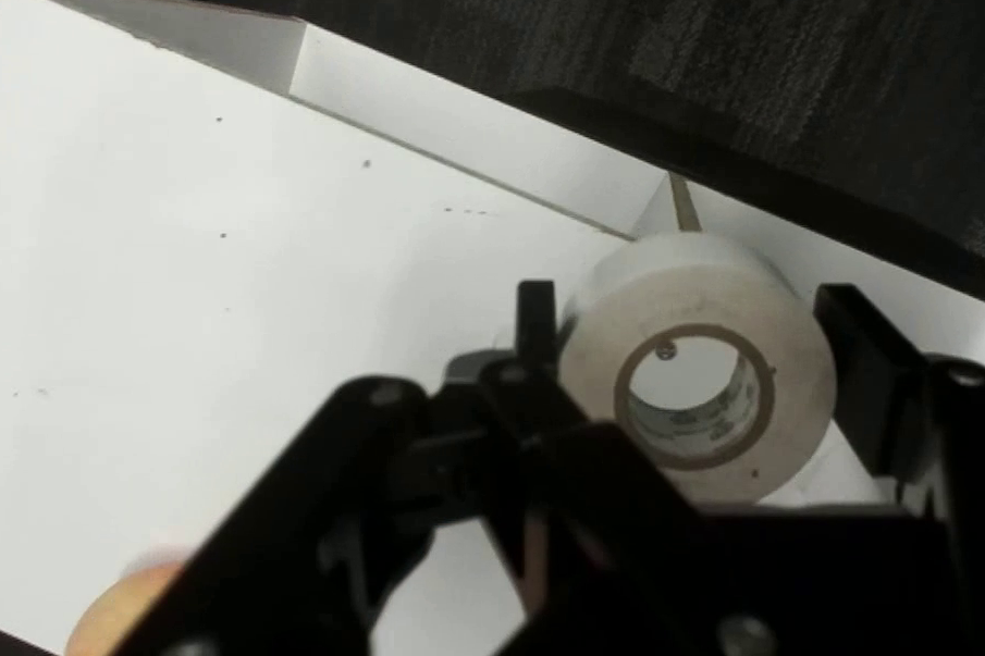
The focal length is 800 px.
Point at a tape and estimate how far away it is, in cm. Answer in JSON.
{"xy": [694, 359], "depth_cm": 30.5}
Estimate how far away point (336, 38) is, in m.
0.592
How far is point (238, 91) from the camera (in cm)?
30.2
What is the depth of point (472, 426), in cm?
11.7
